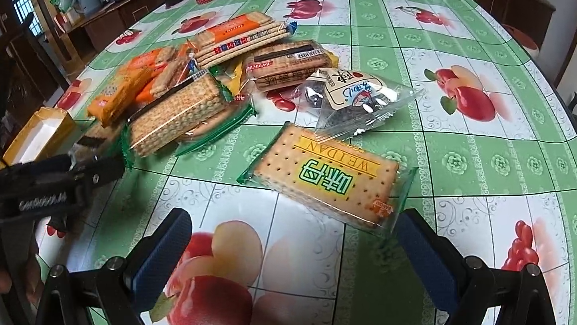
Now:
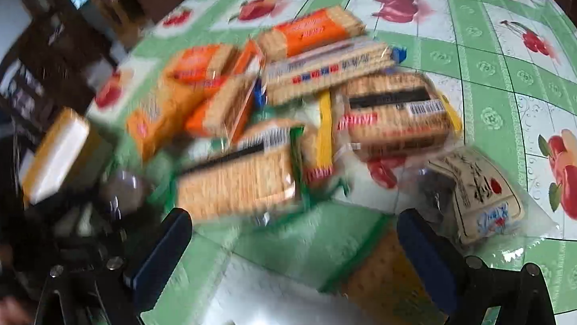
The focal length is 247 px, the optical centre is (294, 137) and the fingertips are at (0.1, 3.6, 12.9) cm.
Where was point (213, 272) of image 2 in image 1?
[154, 194]
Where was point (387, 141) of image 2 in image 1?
[278, 73]
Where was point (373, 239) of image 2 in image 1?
[277, 136]
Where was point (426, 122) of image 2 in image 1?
[308, 59]
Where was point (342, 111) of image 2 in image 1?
[248, 64]
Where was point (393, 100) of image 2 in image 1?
[286, 54]
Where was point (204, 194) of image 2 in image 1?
[153, 118]
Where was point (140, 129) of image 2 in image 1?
[100, 104]
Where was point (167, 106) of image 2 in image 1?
[122, 82]
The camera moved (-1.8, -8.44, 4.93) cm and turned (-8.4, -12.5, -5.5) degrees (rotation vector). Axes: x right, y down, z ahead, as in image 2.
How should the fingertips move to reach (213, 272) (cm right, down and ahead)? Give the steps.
Match in image 1: (154, 194)
Lens distortion: too large to triangulate
Depth by eye: about 14.6 cm
Right of the camera: about -5.6 cm
Down from the camera: about 9.3 cm
From the fingertips = (right, down, depth) - fingertips = (-5.6, 9.3, 14.6) - (0.1, 3.6, 12.9) = (-5.7, 5.7, 1.7) cm
Between the fingers? no
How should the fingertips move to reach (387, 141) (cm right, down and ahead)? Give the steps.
Match in image 1: (278, 73)
Lens distortion: small
Corrected for the turn = (278, 73) rotated by (8.4, 12.5, 5.5) degrees = (341, 33)
Shift in y = 33 - 141 = -108 px
Pixels from centre = 33 - 137 = -104 px
Depth = (focal length * move down - pixels from centre * move ahead) / shift = (247 * (-8.44) - (-104) * 4.93) / (-108) = (-2084.68 - (-512.72)) / (-108) = -1571.96 / (-108) = 14.6 cm
Right of the camera: about 5.8 cm
Down from the camera: about 0.2 cm
From the fingertips = (right, down, depth) - fingertips = (5.8, 0.2, 14.6) - (0.1, 3.6, 12.9) = (5.7, -3.4, 1.7) cm
Between the fingers? no
